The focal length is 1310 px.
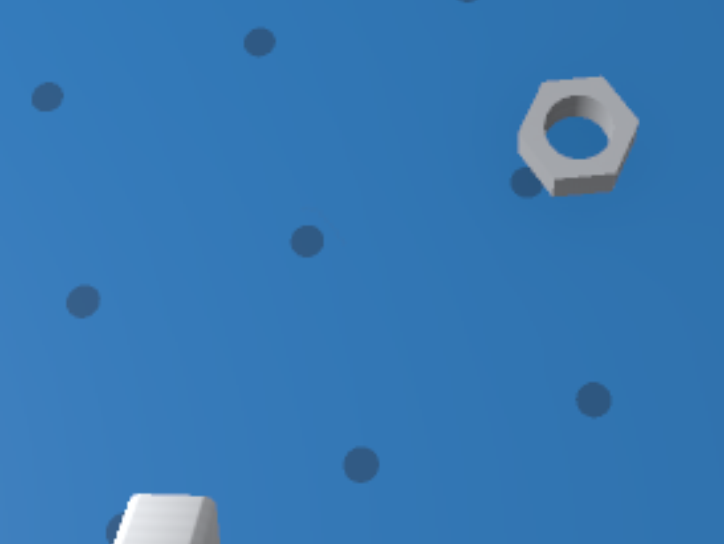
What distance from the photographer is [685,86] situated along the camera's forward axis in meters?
0.20

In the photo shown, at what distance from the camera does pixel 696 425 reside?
0.19m

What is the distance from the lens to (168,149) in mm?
212

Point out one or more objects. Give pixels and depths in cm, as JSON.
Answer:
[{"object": "nut", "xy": [576, 104], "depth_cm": 20.1}]

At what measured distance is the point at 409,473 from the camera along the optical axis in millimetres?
193

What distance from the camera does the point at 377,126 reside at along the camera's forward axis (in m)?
0.21
